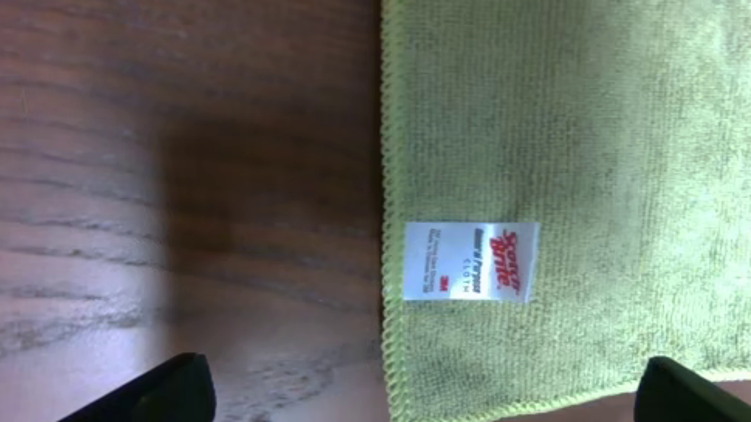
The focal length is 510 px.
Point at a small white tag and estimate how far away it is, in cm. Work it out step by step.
Pixel: (469, 260)
Edge pixels: (469, 299), (471, 223)
Size in pixels = √((471 - 469)² + (299 - 223)²) = 76 px
Real size ≈ 2.0 cm
Depth = focal length × real size / size in pixels = 510 × 2.0 / 76 = 13.4 cm
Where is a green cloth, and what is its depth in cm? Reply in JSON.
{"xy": [649, 74], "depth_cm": 14.5}
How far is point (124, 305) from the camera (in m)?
0.118
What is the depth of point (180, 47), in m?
0.112
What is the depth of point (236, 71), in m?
0.116
